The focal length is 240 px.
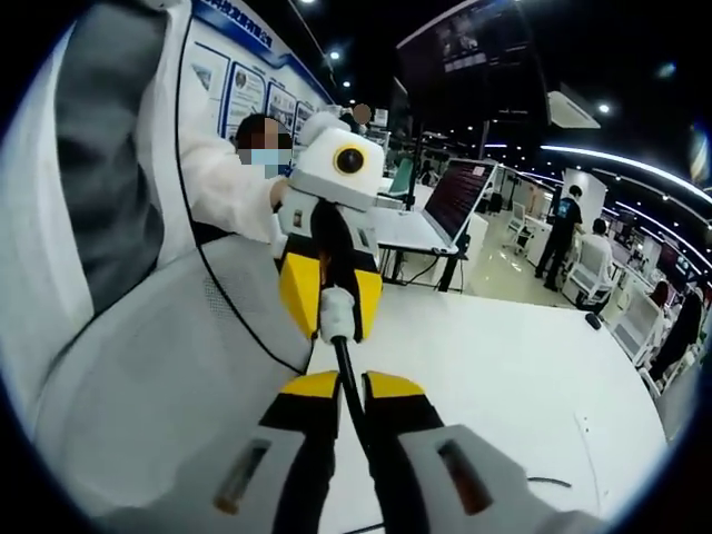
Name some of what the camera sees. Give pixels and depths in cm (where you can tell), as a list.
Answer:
- black cable (347, 373)
- gland (335, 315): 12.1 cm

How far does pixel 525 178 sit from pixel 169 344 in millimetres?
6713

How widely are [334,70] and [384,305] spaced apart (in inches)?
186.77

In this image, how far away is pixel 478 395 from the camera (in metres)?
0.341

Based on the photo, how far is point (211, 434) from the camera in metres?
0.181

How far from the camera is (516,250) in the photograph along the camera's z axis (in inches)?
150.99

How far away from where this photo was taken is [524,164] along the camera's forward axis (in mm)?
4424

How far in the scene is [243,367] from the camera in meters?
0.262

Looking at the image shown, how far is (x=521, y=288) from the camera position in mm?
2557

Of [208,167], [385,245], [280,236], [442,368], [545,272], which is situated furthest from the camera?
[545,272]

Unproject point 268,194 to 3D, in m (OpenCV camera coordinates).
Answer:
(-0.096, -0.082, 0.238)

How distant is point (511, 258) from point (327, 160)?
14.520ft

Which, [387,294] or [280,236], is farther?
[387,294]

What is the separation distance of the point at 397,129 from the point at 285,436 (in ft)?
5.458

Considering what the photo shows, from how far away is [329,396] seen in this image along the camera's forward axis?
0.083 metres

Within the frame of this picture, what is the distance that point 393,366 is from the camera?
396mm

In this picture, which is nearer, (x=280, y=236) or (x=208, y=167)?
(x=280, y=236)

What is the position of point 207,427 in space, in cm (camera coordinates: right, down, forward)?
(-16.8, 18.0, 18.0)
